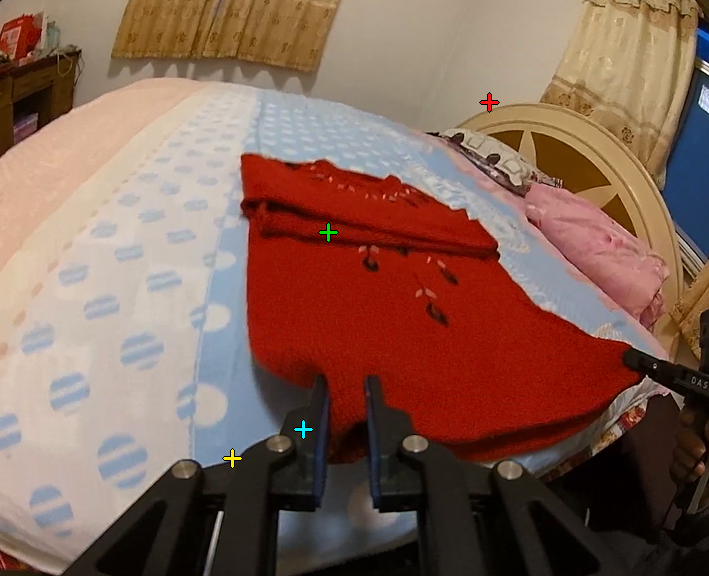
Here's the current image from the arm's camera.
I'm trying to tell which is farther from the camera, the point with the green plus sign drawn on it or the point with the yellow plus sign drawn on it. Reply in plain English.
Of the pair the point with the green plus sign drawn on it and the point with the yellow plus sign drawn on it, the one farther out is the point with the green plus sign drawn on it.

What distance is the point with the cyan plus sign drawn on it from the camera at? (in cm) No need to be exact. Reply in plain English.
From where the picture was taken, the point with the cyan plus sign drawn on it is about 8 cm away.

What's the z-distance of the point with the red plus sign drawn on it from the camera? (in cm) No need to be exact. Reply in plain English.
In camera coordinates, the point with the red plus sign drawn on it has a depth of 163 cm.

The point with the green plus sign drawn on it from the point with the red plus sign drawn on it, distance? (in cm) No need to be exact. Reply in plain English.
In the real scene, the point with the green plus sign drawn on it and the point with the red plus sign drawn on it are separated by 197 cm, point to point.

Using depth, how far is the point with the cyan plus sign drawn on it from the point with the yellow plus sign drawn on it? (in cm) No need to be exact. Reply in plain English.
The actual distance between the point with the cyan plus sign drawn on it and the point with the yellow plus sign drawn on it is close to 8 cm.

